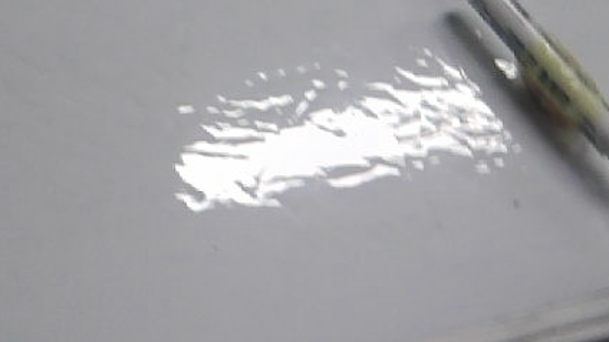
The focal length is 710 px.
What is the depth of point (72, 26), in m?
0.315
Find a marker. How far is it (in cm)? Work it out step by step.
Pixel: (556, 78)
Opposite edges: (538, 100), (576, 63)
Apparent size = √((576 - 538)² + (100 - 63)²) = 53 px
Physical size ≈ 2.2 cm
Distance from the camera = focal length × physical size / apparent size = 710 × 2.2 / 53 = 29.5 cm
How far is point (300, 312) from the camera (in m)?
0.276
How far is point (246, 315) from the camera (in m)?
0.272
